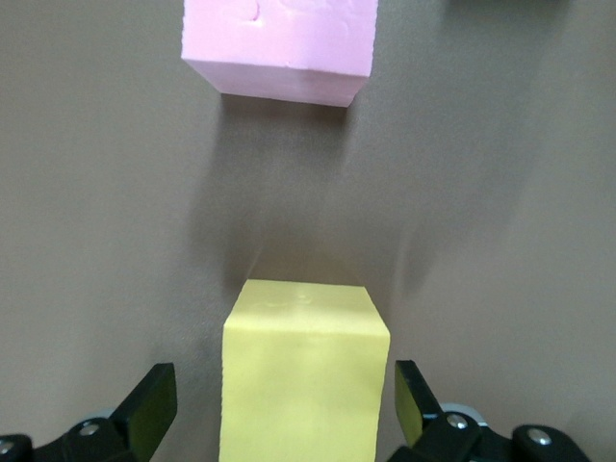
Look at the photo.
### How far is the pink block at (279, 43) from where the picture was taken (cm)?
Estimated at 12.1 centimetres.

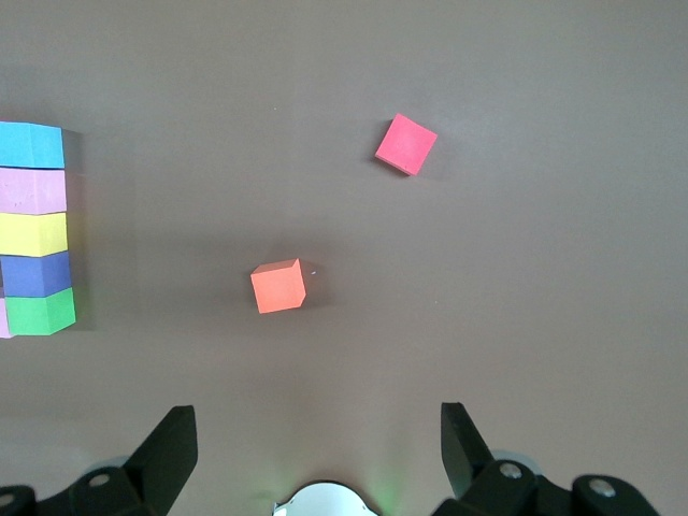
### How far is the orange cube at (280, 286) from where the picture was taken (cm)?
Estimated at 59.0 centimetres.

